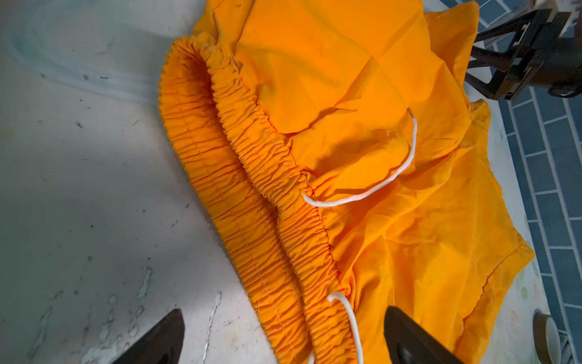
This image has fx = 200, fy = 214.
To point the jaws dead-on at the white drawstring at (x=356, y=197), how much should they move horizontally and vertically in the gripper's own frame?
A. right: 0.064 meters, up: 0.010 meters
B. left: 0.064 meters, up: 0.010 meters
A
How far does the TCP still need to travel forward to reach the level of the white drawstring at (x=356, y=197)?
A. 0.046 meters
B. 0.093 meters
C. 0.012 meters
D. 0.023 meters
B
